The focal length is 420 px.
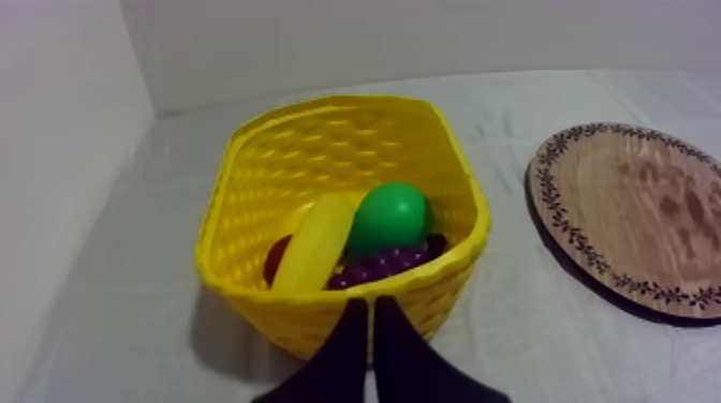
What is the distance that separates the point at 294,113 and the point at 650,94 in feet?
1.884

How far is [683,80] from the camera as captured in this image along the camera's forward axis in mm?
585

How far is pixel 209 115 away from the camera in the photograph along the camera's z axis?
0.647 metres

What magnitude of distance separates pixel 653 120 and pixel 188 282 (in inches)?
25.28

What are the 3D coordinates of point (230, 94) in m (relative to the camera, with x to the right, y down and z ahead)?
(-0.216, -0.185, 0.652)

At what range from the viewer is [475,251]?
0.769 feet

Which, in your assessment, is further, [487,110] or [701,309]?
[487,110]

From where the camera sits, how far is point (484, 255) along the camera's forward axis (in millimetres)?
356

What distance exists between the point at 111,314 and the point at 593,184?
51.8 centimetres

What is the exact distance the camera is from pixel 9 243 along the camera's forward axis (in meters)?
0.309

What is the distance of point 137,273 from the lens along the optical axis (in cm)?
39.2

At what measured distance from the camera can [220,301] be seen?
0.354 metres

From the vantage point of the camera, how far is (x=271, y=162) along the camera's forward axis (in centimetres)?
39.3

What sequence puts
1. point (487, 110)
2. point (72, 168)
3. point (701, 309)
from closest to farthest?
1. point (701, 309)
2. point (72, 168)
3. point (487, 110)

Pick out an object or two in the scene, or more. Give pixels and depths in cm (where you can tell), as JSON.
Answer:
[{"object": "yellow basket", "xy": [435, 296], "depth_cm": 23.5}, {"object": "board", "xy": [644, 220], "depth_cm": 33.9}, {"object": "banana", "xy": [314, 245], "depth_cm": 30.7}, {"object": "small red fruit", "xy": [276, 262]}, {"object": "green pear", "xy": [388, 218], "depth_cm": 32.2}]

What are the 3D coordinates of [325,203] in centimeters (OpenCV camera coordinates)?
(-2.9, -0.2, 35.0)

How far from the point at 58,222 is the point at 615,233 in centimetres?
59.9

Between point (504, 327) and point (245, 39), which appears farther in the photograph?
point (245, 39)
